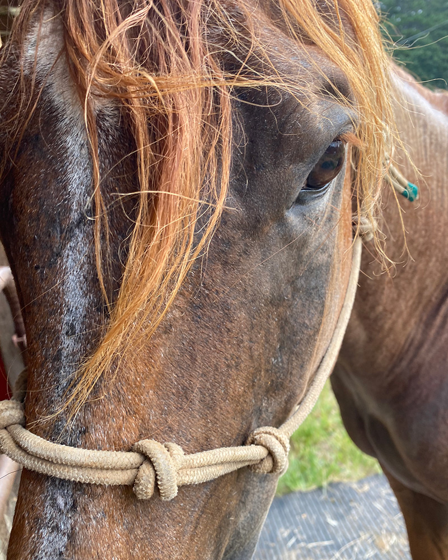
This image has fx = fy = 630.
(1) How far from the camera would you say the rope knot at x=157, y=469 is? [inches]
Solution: 15.7 inches
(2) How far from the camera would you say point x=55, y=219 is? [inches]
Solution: 15.9 inches
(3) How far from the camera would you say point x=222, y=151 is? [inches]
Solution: 16.1 inches
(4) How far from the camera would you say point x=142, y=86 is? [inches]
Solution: 15.5 inches
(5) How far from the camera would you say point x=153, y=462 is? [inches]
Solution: 15.7 inches
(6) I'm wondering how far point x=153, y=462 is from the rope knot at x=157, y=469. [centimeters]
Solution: 0.5 centimeters
